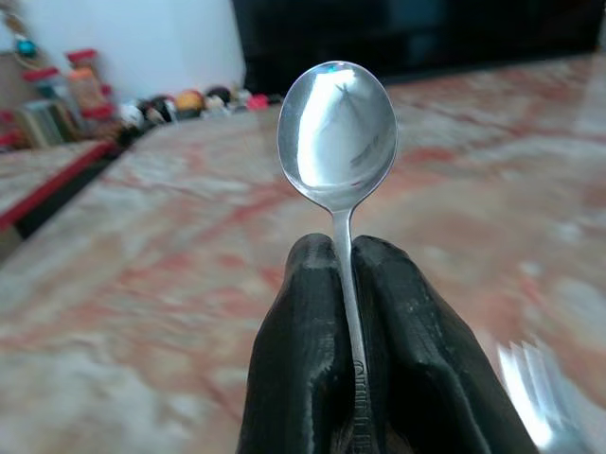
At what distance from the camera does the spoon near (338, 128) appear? 124 mm
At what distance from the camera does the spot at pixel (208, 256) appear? 337 mm
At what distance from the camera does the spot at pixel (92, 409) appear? 220 mm
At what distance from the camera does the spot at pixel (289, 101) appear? 127 mm
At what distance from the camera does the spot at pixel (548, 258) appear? 263 mm
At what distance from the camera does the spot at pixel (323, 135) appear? 124 mm
